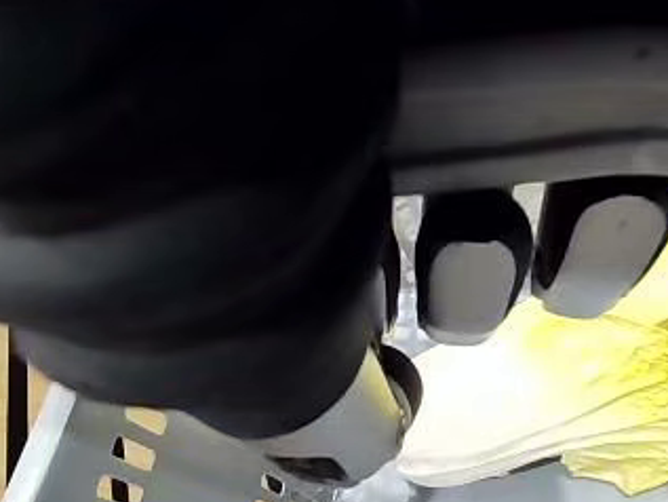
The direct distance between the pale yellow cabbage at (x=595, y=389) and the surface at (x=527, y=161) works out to 8.4 inches.
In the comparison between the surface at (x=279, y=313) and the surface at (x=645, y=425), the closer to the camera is the surface at (x=279, y=313).
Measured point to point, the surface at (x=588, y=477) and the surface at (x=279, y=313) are 10.7 inches apart.
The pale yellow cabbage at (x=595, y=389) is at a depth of 10.1 inches.
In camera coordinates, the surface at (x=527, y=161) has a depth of 2.9 inches.
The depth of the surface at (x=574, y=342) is 10.5 inches.
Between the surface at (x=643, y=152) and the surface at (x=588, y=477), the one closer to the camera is the surface at (x=643, y=152).
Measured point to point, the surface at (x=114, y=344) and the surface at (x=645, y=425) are 9.8 inches apart.
